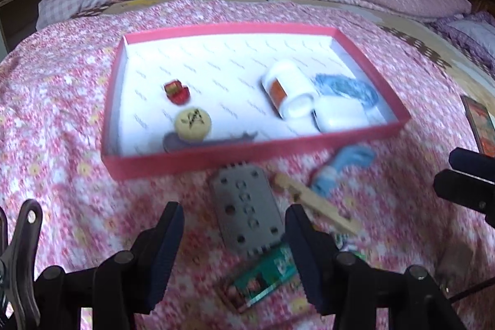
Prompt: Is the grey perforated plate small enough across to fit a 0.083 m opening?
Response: yep

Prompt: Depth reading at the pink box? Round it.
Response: Close to 0.17 m.

